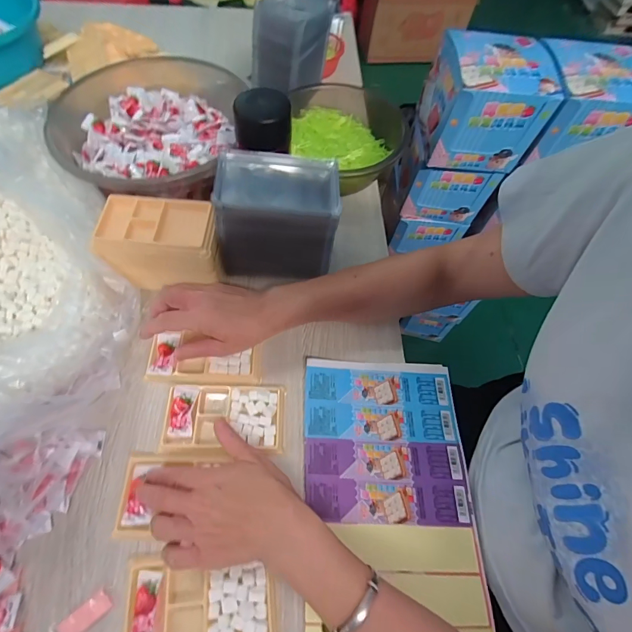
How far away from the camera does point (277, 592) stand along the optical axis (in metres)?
0.330

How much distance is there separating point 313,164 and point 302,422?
0.302m

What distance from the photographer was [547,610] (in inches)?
12.74

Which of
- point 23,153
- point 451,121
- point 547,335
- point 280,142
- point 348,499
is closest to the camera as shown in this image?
point 547,335

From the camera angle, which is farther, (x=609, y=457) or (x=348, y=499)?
(x=348, y=499)

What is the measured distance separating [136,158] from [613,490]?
0.632m

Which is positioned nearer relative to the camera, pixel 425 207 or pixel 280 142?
pixel 280 142

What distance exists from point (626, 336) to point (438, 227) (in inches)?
22.89

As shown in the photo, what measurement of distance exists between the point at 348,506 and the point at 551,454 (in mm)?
196

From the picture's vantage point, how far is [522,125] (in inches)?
22.50

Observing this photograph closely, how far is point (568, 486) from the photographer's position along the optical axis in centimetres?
26.1

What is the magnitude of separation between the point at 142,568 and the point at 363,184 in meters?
0.574

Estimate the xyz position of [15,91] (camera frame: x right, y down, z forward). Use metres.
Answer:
(-0.574, -0.428, 0.647)

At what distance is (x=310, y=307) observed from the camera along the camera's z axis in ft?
1.306

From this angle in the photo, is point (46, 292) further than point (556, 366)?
Yes

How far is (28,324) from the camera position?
424mm

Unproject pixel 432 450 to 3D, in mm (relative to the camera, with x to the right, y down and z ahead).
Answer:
(127, 149, 412)

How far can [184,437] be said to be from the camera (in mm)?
386

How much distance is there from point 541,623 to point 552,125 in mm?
628

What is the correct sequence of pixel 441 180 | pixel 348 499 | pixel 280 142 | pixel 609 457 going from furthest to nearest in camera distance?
pixel 441 180
pixel 280 142
pixel 348 499
pixel 609 457

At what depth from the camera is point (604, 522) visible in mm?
241

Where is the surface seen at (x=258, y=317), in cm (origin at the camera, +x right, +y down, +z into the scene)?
(-6.3, 0.2, 37.9)

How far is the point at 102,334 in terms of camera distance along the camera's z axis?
0.405m
